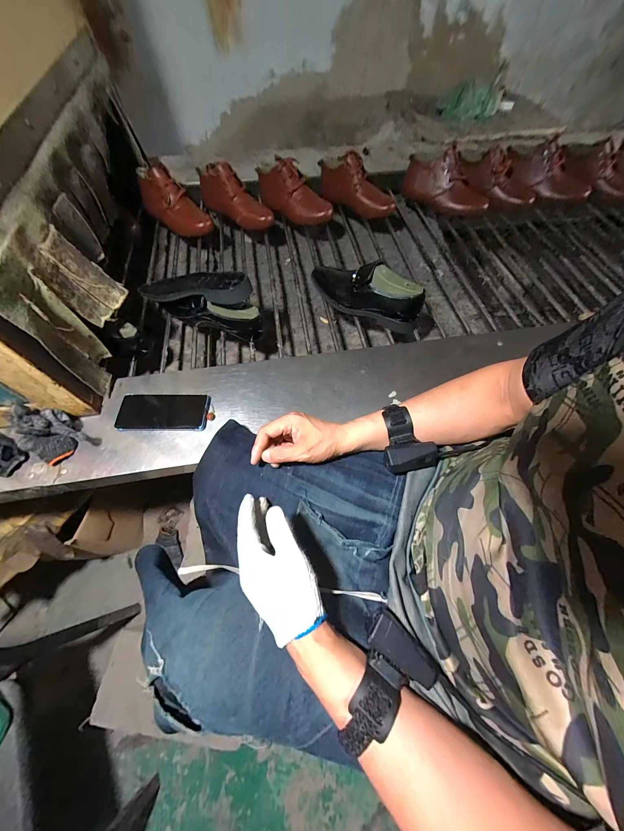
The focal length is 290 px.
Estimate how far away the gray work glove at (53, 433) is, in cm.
48.0
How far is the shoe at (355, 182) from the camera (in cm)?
89.5
